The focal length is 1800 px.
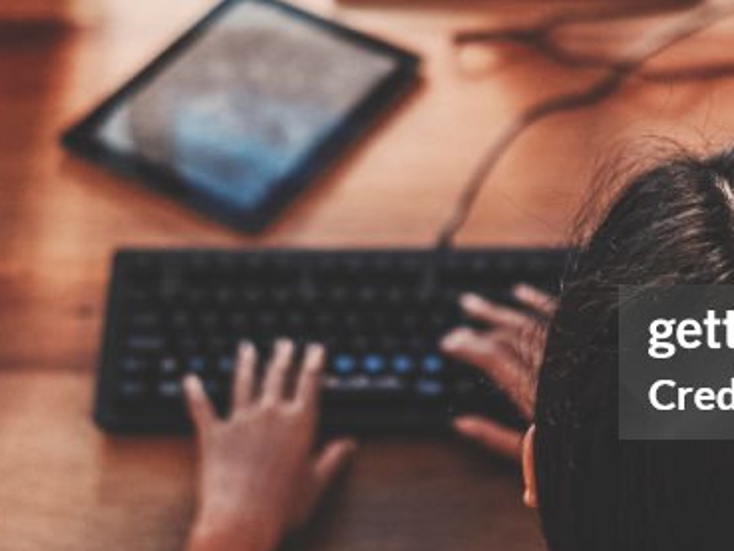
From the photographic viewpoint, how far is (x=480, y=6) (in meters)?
1.37

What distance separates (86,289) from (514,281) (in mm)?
277

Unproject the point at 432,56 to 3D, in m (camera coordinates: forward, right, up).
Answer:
(1.33, 0.05, 0.16)

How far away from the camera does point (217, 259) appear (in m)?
1.17

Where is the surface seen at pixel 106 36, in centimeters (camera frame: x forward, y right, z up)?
(135, -20, 18)

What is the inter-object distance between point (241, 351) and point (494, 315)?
16 cm

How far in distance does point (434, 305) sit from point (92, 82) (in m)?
0.34

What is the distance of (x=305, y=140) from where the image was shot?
1260mm

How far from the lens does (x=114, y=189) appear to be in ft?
4.08

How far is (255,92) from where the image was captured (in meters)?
1.29

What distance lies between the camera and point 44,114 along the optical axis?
1.29 meters

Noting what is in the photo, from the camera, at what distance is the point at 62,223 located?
122 centimetres

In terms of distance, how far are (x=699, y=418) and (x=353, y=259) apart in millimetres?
504

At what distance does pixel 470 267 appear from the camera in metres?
1.16

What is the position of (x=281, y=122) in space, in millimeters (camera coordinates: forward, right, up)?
(1273, -61, 109)

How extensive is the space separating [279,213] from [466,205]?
0.13m

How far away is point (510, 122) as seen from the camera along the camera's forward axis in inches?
50.2
